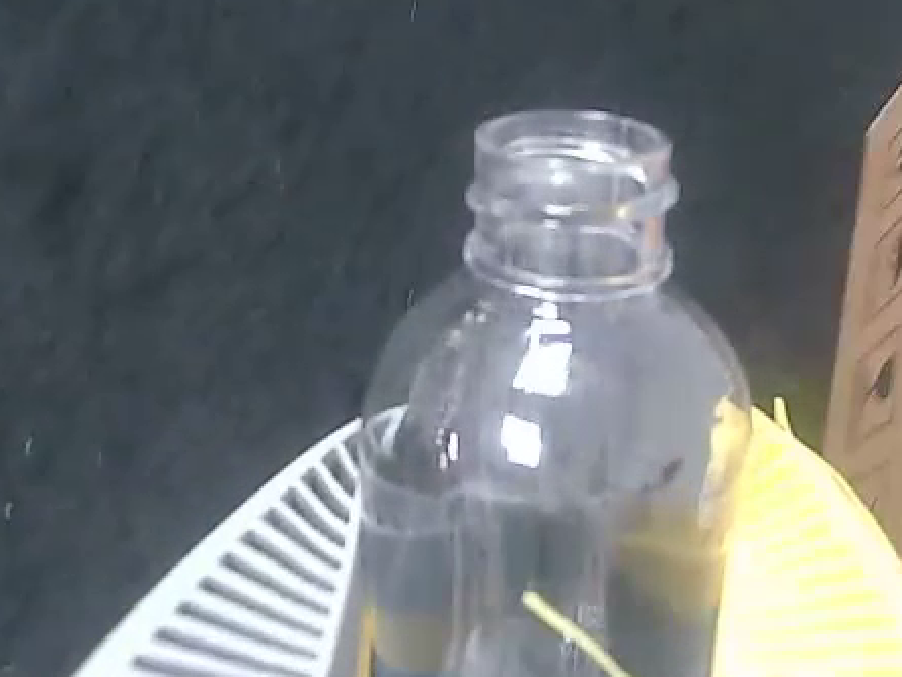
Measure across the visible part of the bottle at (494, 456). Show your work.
True span: about 4.3 cm
Edges: (359, 456), (740, 456)
Span in pixels = 740 - 359 = 381 px
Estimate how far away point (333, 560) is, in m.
0.101
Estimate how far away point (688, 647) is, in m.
0.098
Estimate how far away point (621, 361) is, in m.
0.095
